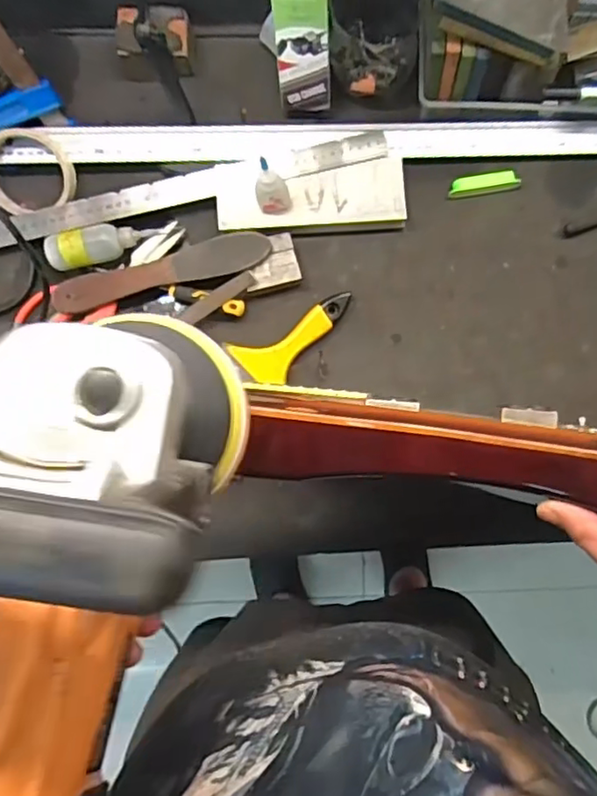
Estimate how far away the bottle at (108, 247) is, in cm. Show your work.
Endpoints: (44, 254), (160, 231)
Real size ≈ 12.3 cm
Size in pixels = √((160 - 44)² + (254 - 231)²) = 118 px
Focal length ≈ 600 px
Distance = focal length × real size / size in pixels = 600 × 12.3 / 118 = 62.5 cm
